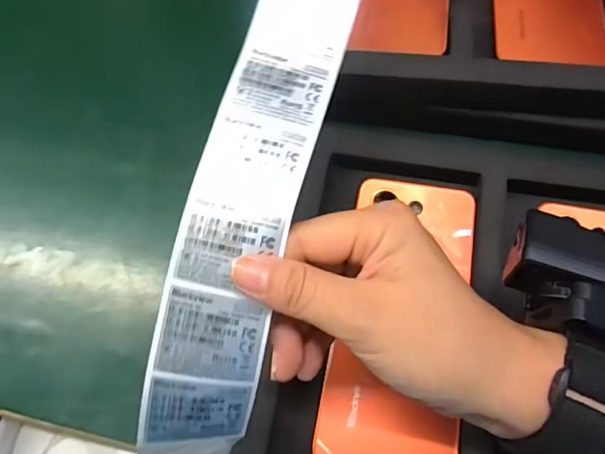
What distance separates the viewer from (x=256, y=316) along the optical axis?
0.198 meters

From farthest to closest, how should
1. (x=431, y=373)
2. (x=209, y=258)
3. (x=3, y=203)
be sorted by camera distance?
(x=3, y=203), (x=209, y=258), (x=431, y=373)

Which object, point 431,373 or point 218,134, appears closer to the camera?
point 431,373

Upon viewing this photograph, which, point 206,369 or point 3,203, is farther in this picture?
point 3,203

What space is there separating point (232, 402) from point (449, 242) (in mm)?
160

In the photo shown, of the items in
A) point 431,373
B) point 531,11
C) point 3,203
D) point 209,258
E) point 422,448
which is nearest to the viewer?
point 431,373

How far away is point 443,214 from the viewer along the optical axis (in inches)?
12.01

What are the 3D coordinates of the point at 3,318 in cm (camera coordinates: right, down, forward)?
(-19.4, 5.7, 34.7)

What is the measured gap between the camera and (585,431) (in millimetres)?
167

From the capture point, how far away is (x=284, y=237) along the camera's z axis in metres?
0.192

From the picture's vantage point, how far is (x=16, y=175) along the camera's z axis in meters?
0.396

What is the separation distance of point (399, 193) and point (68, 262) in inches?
9.20

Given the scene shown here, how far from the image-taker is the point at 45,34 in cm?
44.4

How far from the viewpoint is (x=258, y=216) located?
0.194 meters

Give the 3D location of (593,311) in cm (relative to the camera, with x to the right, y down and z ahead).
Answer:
(10.6, 3.1, 16.8)

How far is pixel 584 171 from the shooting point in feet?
0.988

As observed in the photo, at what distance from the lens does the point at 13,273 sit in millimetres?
357

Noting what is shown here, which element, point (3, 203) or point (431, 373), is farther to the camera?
point (3, 203)

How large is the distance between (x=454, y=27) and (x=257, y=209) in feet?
0.687

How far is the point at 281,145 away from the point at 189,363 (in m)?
0.095

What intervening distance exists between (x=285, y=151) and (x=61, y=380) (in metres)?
0.231

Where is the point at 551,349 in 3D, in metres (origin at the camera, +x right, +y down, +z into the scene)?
(0.092, 0.045, 0.172)
